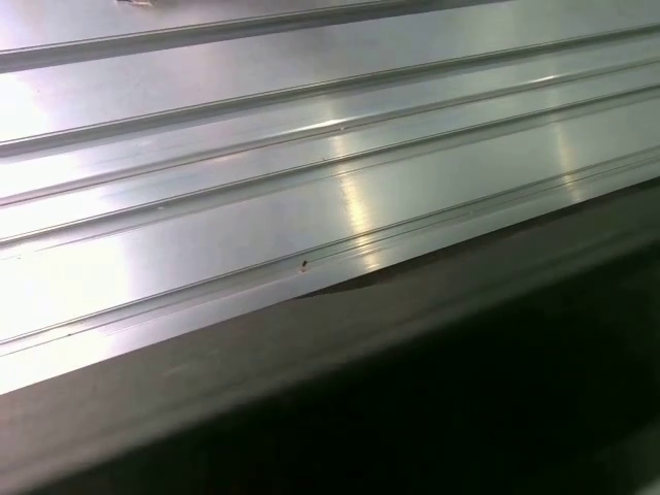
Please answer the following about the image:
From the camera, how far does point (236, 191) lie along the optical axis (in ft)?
0.644

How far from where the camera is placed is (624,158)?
0.251m

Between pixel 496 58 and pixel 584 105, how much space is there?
0.066 metres

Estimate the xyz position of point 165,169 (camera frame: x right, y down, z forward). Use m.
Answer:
(-0.075, -0.038, 0.187)

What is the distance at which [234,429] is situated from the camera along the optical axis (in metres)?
0.165

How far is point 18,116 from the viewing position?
17.0 cm

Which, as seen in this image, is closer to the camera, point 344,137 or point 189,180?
point 189,180

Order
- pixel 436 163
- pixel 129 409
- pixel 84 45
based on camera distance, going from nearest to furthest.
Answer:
pixel 129 409 → pixel 84 45 → pixel 436 163

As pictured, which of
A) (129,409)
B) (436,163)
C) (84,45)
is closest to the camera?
(129,409)

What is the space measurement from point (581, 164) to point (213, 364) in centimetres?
23.5

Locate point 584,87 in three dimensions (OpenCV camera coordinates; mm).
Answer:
(158, -103, 250)

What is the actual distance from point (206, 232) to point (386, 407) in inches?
4.46

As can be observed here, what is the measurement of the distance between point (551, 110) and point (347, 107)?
0.423 ft

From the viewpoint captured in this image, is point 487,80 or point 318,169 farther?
point 487,80

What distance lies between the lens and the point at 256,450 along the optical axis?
6.48 inches

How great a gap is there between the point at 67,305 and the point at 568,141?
11.09 inches

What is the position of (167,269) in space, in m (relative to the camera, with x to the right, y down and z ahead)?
(-0.073, 0.008, 0.186)

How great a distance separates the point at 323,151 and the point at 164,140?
2.97 inches

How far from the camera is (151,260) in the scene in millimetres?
184

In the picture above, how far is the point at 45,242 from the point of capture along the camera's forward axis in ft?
0.575

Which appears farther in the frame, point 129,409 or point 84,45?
point 84,45

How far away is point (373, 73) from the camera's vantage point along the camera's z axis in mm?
214

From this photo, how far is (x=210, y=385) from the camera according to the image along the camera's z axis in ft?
0.550
